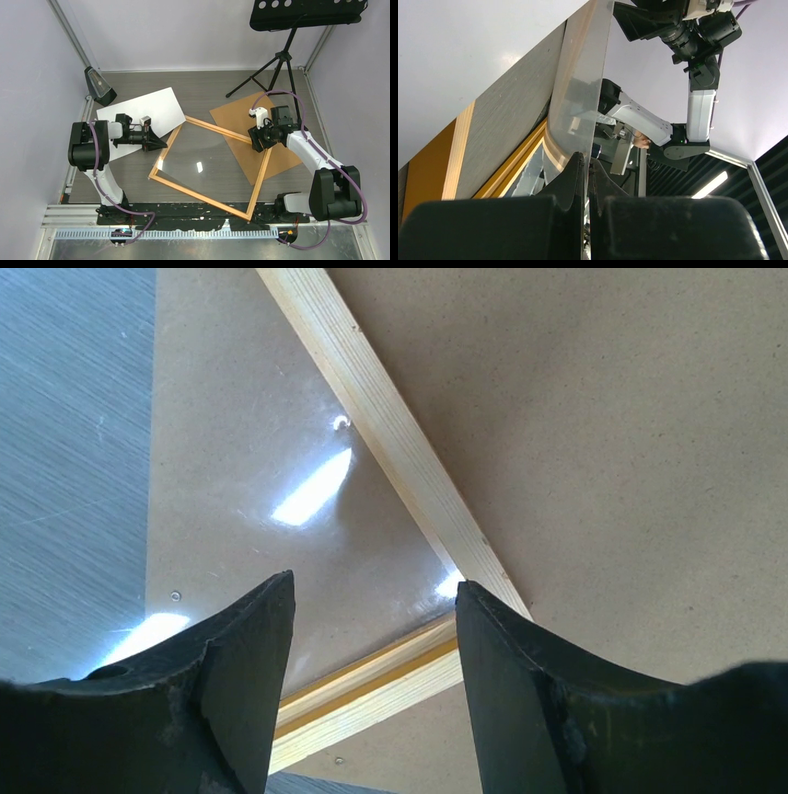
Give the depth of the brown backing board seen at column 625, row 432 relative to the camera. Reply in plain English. It's 18.1 cm away.
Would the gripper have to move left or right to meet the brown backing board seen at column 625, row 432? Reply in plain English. It's right for the brown backing board seen at column 625, row 432.
